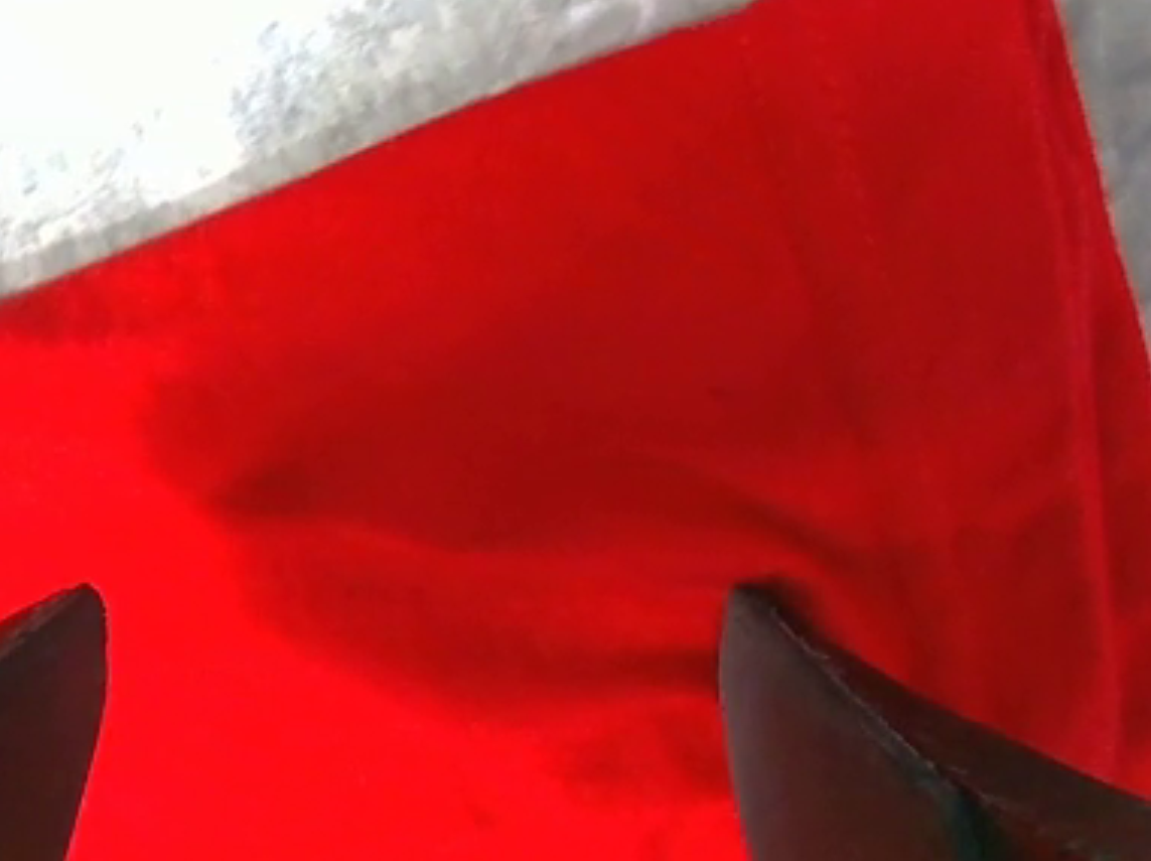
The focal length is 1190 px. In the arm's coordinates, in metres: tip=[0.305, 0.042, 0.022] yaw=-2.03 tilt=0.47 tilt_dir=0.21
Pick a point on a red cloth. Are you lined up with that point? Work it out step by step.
Red cloth: pixel (415, 451)
Spot straight below the gripper: (429, 585)
Gap right in the picture ≈ -0.002 m
Gap up in the picture ≈ 0.019 m
Picture right, in the arm's axes = (cos(yaw), sin(yaw)) = (cos(-2.03), sin(-2.03)) = (-0.443, -0.896)
Picture up, in the arm's axes = (-sin(yaw), cos(yaw)) = (0.896, -0.443)
Move = gap right * picture right + gap up * picture up = -0.002 * (-0.443, -0.896) + 0.019 * (0.896, -0.443) = (0.018, -0.007) m
New position = tip + move = (0.305, 0.042) + (0.018, -0.007) = (0.323, 0.035) m
Distance to move = sqrt(0.018^2 + (-0.007)^2) = 0.019 m
Lined up (within 0.02 m)? 0.019 < 0.02, so yes
